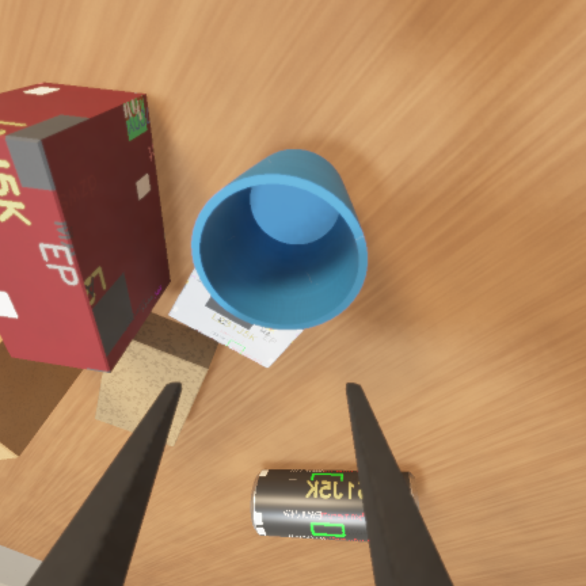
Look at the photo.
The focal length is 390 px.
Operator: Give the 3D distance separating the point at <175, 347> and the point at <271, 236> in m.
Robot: 0.095
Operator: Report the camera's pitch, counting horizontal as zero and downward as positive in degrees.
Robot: 54
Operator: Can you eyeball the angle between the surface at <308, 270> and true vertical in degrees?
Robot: 8
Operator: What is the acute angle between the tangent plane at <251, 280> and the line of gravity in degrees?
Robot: 8
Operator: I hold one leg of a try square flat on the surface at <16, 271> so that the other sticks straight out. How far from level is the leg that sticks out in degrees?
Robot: 90
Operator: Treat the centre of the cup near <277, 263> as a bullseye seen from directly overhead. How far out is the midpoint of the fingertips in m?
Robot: 0.031
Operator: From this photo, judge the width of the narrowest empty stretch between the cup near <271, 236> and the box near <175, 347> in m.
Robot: 0.080
